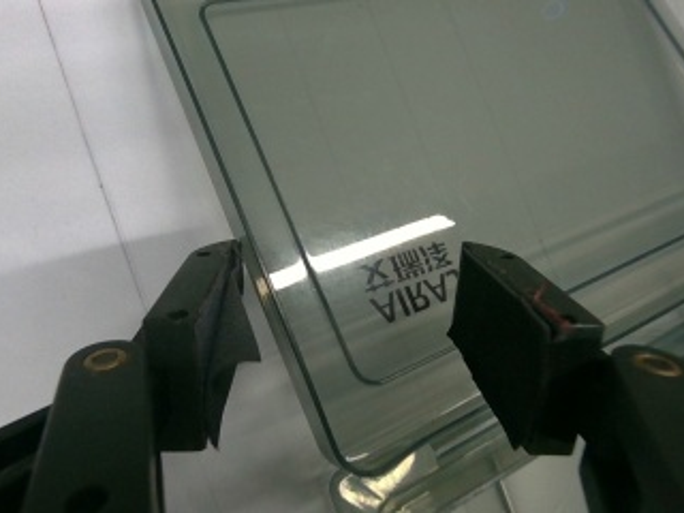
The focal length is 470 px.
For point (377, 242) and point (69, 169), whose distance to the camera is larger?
point (377, 242)
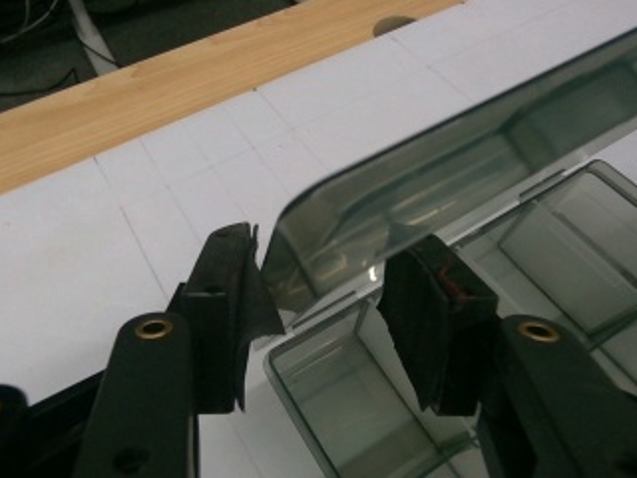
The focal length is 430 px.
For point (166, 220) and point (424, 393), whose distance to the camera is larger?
point (166, 220)
